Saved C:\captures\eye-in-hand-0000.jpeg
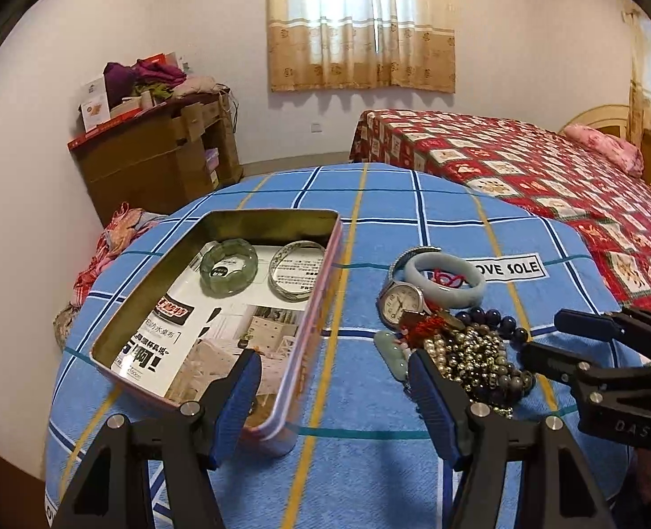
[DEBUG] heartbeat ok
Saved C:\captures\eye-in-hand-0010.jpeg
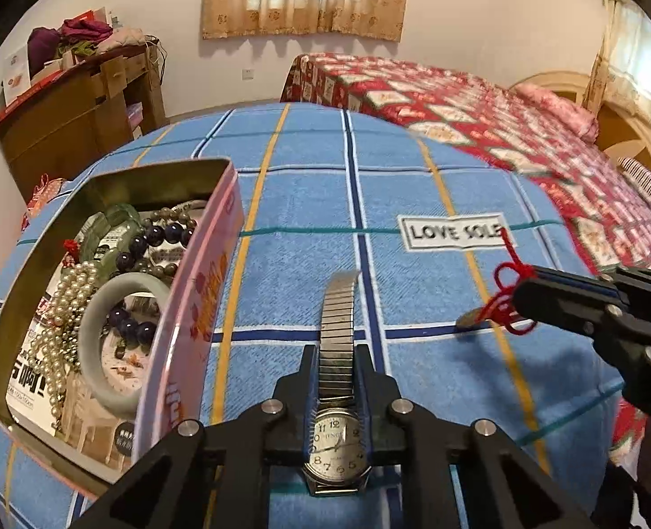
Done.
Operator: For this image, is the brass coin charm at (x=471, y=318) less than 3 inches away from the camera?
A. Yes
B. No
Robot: B
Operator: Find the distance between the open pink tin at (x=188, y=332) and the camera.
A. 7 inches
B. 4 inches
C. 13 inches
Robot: B
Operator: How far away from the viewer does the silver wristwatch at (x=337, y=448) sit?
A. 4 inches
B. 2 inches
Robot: A
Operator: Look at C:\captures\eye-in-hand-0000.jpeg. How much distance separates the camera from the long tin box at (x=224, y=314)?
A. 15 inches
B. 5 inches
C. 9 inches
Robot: C
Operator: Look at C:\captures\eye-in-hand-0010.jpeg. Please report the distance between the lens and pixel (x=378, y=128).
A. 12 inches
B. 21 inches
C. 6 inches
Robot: A
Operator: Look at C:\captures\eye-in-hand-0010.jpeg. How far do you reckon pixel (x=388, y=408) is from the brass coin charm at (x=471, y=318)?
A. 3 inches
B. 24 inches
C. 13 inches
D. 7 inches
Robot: A
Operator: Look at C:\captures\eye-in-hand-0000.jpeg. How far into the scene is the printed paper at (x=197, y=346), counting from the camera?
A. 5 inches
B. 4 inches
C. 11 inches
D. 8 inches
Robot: D
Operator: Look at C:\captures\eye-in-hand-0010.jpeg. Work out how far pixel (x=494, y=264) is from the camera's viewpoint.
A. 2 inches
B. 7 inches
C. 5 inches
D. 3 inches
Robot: B
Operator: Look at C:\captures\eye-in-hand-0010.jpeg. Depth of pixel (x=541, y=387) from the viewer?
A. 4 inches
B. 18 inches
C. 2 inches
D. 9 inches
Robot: A
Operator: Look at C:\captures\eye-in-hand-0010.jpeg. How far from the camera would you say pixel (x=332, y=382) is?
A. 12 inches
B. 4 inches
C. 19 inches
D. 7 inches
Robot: B
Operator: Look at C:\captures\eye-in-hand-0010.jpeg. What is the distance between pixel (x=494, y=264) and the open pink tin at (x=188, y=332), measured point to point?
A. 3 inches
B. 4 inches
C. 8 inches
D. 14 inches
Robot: C
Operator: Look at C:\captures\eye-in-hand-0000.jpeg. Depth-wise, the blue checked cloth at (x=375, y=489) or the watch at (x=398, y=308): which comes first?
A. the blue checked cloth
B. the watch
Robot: A
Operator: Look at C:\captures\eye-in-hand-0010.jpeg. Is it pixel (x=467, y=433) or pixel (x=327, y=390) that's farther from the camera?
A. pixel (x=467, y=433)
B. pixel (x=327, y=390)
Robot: B
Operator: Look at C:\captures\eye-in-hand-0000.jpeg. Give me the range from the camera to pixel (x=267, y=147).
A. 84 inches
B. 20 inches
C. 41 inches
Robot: A
